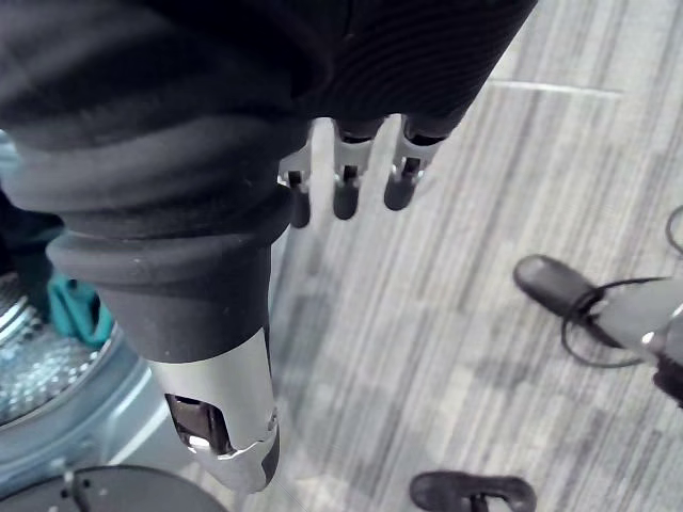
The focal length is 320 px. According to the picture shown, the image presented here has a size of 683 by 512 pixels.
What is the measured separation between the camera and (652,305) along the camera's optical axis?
1.030 ft

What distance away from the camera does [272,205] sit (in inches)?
2.70

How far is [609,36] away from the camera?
53.8 centimetres

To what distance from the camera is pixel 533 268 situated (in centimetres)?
53.5

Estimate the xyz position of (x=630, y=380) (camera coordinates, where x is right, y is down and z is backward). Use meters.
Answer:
(0.469, 0.176, -0.502)

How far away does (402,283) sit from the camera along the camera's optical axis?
60.6 centimetres

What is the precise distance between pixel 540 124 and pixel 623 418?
0.502 metres

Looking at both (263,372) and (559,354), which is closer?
(263,372)

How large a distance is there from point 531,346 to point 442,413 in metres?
0.193

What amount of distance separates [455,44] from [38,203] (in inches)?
3.40

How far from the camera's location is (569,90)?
0.550m

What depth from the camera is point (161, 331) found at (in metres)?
0.073

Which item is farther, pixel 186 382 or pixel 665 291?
pixel 665 291

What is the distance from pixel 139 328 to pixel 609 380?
673 millimetres

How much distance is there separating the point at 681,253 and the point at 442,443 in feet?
1.621

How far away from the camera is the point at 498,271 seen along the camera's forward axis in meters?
0.561

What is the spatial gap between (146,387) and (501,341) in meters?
0.556

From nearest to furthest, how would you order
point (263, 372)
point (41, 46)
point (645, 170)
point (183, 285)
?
point (41, 46)
point (183, 285)
point (263, 372)
point (645, 170)

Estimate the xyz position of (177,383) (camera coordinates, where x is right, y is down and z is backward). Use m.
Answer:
(-0.040, 0.029, -0.082)

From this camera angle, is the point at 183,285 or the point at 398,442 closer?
the point at 183,285

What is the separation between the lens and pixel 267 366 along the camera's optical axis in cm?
9.3

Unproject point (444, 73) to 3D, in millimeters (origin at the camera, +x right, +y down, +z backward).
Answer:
(26, -46, -76)

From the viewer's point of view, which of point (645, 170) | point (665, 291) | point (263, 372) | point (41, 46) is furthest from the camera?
point (645, 170)
